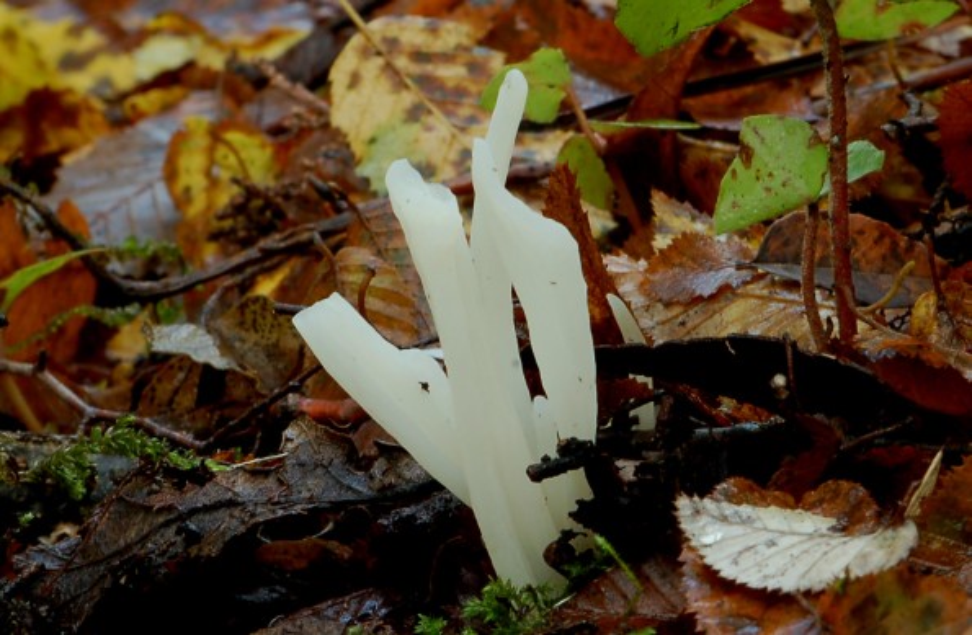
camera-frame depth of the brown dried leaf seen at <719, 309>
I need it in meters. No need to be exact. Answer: Around 0.24 m.
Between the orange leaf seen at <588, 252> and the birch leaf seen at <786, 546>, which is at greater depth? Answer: The orange leaf.
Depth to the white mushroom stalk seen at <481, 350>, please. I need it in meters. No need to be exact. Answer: It's about 0.19 m away.
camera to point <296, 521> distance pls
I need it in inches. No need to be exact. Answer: 8 in or so.
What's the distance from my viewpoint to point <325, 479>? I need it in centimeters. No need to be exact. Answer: Roughly 21 cm from the viewpoint.
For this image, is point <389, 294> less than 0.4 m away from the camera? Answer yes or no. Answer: Yes.
